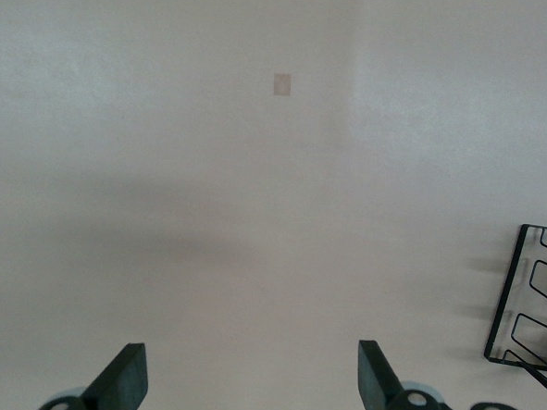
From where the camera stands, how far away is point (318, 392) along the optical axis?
589 millimetres

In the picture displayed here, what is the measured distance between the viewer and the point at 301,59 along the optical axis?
1.654ft

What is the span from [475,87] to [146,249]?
21.21 inches

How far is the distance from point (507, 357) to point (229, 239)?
0.487 meters

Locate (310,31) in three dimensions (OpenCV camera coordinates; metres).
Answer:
(0.051, -0.239, 0.498)

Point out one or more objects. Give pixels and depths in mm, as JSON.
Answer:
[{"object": "holder", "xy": [534, 302], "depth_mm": 552}]

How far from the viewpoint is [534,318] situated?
1.822 feet

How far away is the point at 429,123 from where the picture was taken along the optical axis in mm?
513

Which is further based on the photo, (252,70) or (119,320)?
(119,320)

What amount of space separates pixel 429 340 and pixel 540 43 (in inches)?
18.12

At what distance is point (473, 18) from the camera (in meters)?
0.488

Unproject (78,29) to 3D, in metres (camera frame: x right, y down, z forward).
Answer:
(-0.274, -0.247, 0.507)

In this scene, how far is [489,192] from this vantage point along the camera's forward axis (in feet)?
1.727

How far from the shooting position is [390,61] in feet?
1.643

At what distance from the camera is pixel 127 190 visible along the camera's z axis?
0.543 m

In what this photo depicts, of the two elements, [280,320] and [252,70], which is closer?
[252,70]

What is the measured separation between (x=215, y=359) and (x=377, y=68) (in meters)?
0.514

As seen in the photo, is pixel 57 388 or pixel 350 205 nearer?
pixel 350 205
